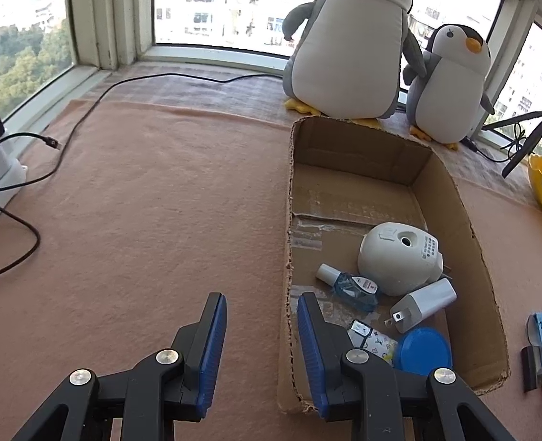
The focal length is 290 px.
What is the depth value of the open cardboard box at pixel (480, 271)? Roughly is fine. Estimated at 8 inches.
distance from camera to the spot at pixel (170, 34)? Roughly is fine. The spot at pixel (170, 34) sits about 19 inches away.
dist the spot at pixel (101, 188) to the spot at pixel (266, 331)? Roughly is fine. About 8 inches.
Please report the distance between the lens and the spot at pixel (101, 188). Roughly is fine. 10 inches, roughly.
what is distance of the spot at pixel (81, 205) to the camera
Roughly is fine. 10 inches, roughly.
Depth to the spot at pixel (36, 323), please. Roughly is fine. It's about 7 inches away.
